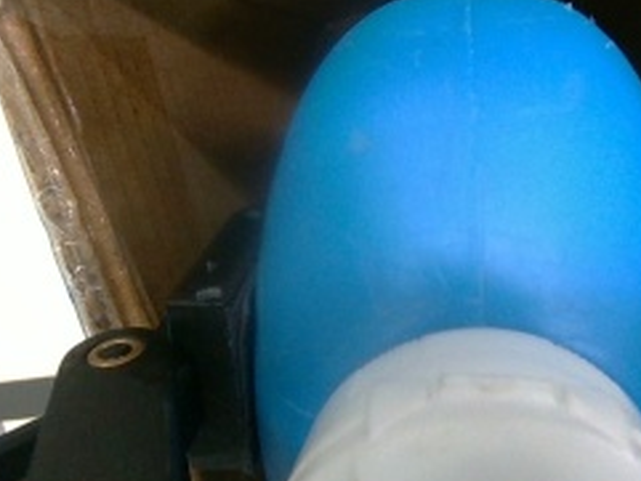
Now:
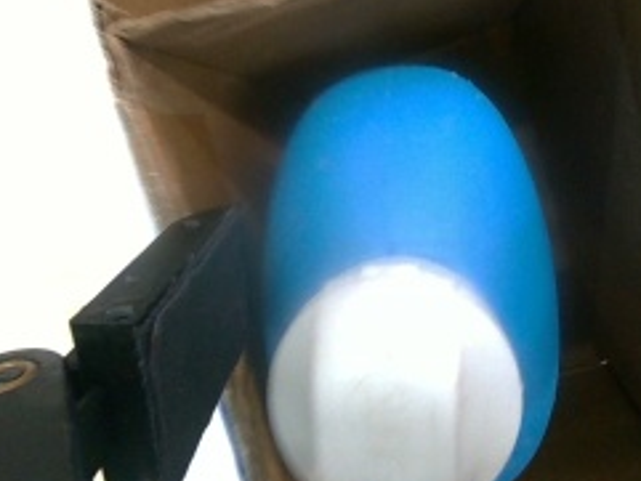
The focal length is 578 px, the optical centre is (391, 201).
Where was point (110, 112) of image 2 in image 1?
hidden
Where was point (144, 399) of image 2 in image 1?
on the gripper
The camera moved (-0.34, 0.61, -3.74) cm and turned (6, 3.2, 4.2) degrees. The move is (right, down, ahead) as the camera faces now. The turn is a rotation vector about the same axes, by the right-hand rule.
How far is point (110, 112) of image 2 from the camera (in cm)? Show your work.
Same point in image 1: hidden, so can't triangulate
Depth by eye: about 27.0 cm
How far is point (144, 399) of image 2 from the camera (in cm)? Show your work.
Same point in image 1: it moves with the camera, so can't triangulate
Depth by eye: about 6.4 cm
